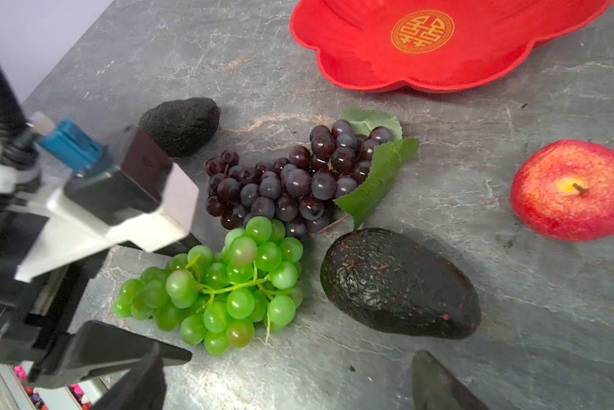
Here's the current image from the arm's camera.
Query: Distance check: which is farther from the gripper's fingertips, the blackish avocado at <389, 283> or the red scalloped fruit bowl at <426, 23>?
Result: The red scalloped fruit bowl
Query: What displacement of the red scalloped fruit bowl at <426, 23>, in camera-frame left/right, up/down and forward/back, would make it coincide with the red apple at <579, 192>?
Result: 0.6 inches right, 6.7 inches down and 5.6 inches back
